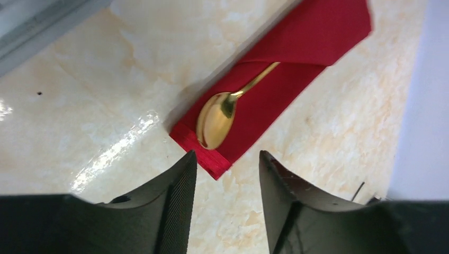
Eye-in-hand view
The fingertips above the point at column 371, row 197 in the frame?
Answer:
Yes.
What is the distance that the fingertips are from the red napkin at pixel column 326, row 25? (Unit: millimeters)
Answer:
170 millimeters.
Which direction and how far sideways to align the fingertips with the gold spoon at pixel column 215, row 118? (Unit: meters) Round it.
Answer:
0.01 meters to the left.
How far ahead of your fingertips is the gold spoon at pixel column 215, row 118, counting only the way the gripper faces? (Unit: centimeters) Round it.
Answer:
5 centimeters.
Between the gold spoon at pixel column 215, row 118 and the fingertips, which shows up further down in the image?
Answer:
The fingertips.
